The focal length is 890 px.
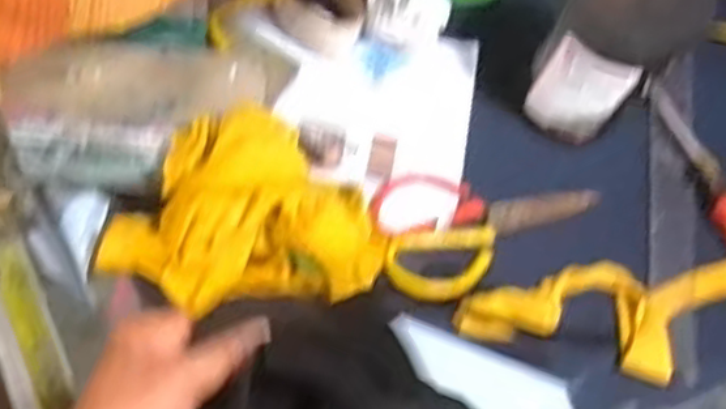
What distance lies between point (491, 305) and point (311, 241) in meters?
0.176

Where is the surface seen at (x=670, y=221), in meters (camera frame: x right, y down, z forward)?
(0.258, 0.015, 0.808)

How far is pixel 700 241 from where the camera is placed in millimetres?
804

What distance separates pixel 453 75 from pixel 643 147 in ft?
0.584

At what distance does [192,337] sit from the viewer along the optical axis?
0.470m

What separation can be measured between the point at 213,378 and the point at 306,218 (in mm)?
219

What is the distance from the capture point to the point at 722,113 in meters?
0.926

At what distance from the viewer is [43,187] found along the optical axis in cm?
72.2

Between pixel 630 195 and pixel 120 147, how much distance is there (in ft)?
1.453

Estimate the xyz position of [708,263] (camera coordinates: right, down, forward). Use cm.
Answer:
(28.4, 5.0, 79.4)

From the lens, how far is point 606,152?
839 millimetres

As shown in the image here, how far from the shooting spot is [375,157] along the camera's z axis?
0.794 metres

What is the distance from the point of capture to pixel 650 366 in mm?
738

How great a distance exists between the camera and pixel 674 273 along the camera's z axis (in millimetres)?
785

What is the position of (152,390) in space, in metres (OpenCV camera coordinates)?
(-0.106, 0.093, 0.433)

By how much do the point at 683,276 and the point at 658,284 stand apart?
0.023m

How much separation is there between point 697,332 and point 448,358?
21.3 cm

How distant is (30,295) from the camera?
67.5 centimetres
